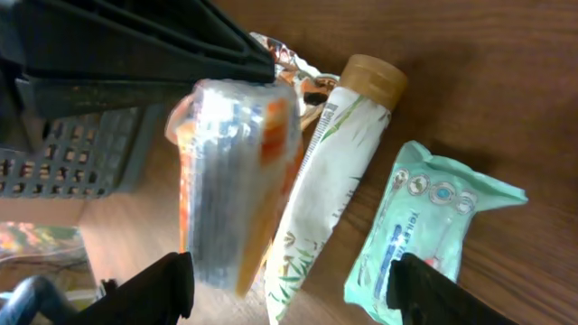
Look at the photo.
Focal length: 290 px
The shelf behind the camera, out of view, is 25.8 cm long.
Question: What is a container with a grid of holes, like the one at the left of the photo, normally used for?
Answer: Holding or storing items

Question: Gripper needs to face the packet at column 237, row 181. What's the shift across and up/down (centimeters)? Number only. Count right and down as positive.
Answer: (-1.5, -2.9)

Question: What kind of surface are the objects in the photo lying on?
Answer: They are lying on a brown, wooden-looking surface.

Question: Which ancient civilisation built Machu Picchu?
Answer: The Inca

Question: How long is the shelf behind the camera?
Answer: The shelf is 25.8 cm long.

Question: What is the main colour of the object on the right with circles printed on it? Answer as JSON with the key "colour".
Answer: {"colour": "teal"}

